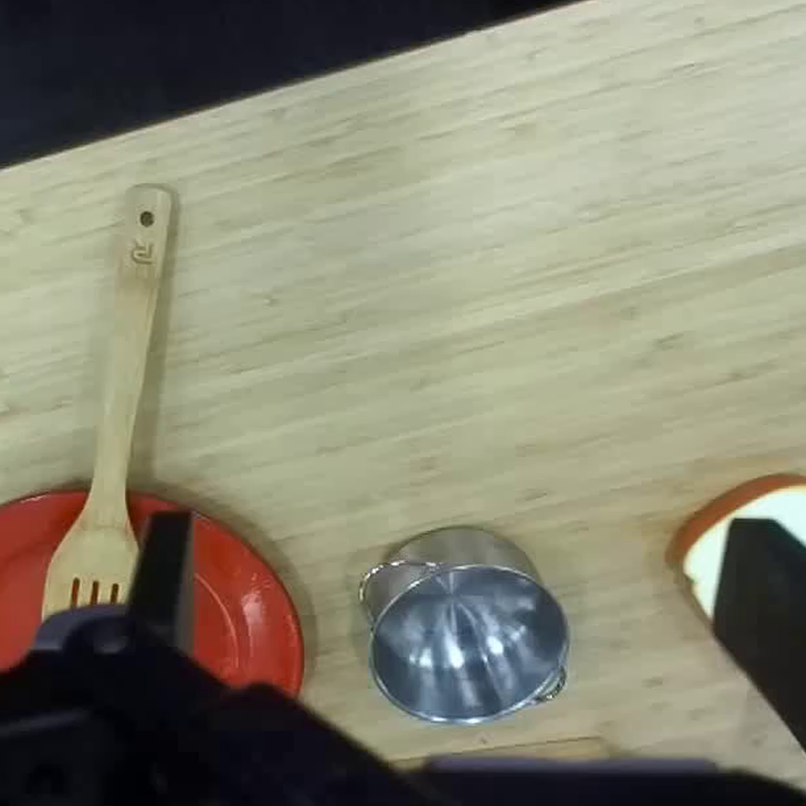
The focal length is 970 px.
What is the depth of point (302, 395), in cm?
57.4
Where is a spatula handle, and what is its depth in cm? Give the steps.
Location: (145, 219)
Edges: (104, 522), (151, 185)
Span in the image = sqrt((151 - 104)**2 + (522 - 185)**2) = 340 px
Actual span ~ 19.2 cm
Distance from the camera = focal length * actual span / span in the image = 970 * 19.2 / 340 = 54.8 cm
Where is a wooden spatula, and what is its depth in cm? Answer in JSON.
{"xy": [92, 561], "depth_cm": 56.2}
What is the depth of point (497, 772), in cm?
9.4
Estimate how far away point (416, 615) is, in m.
0.599
